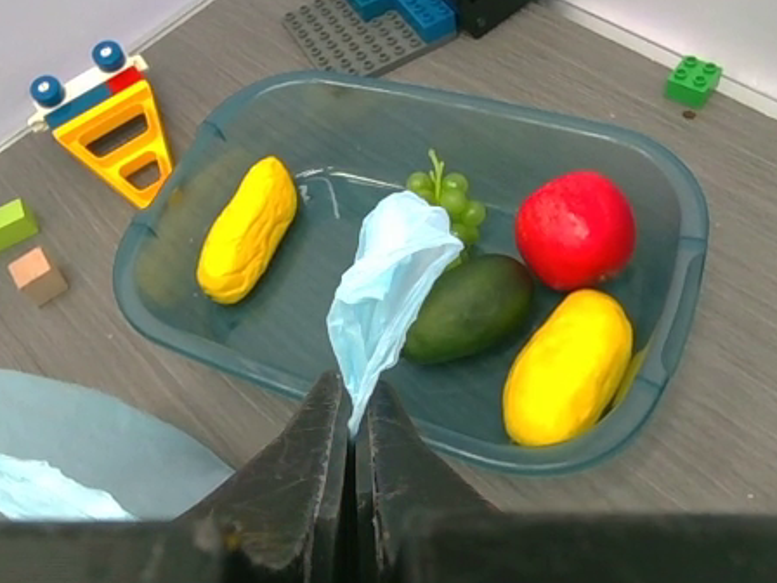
What's the actual width across the red fruit at (574, 217)?
[A] 0.029 m [B] 0.047 m [C] 0.018 m [D] 0.076 m
[D]
Measure the yellow fruit at (252, 224) for me, longest side.
[A] 0.167 m [B] 0.117 m [C] 0.058 m [D] 0.082 m
[B]
Does the width of the yellow fruit at (252, 224) exceed 0.08 m?
[A] Yes [B] No
[B]
distance from the yellow fruit at (252, 224) to the plastic bag at (410, 247)?
[A] 0.102 m [B] 0.216 m [C] 0.048 m [D] 0.456 m
[D]
